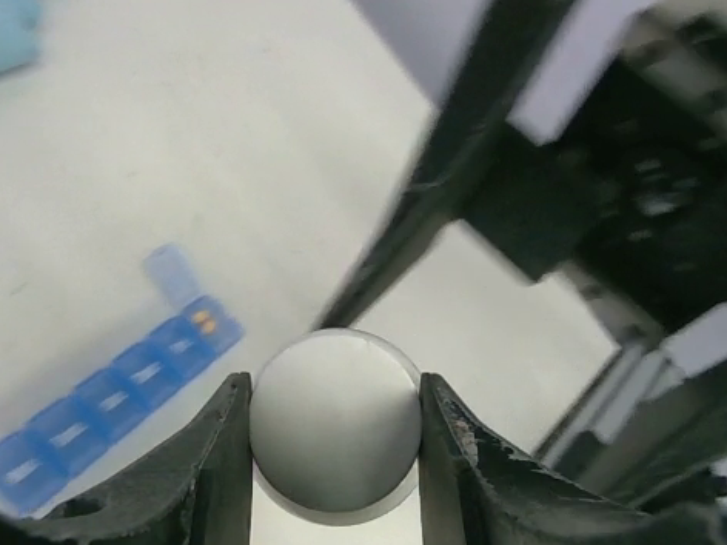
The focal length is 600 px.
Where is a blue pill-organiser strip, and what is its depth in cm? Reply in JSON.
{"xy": [33, 464], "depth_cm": 30.8}
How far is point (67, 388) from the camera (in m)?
0.355
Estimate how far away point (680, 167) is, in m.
0.165
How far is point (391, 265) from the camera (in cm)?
18.8
